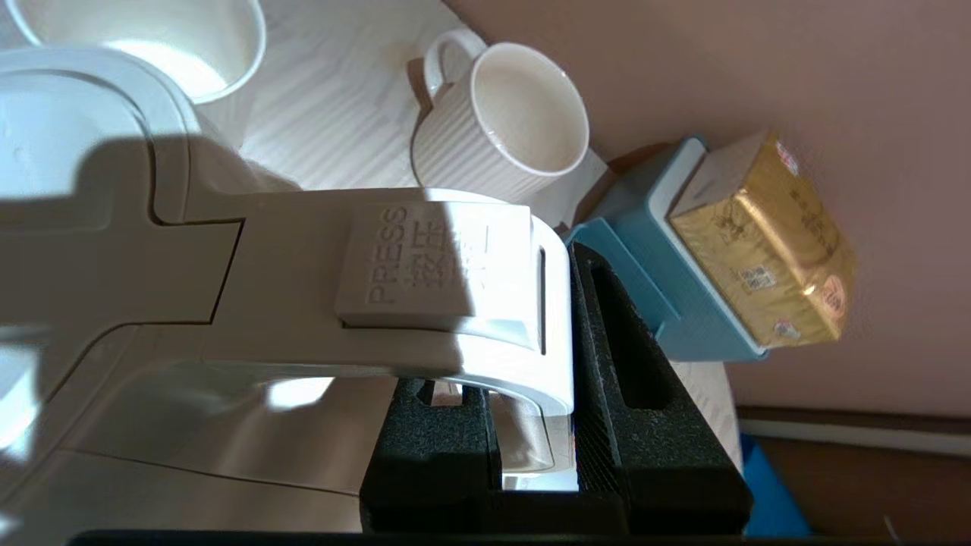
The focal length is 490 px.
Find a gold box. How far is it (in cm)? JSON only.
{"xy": [756, 230], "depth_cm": 33.0}
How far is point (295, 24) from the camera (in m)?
0.346
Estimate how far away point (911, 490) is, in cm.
63.5
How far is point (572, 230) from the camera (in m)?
0.394
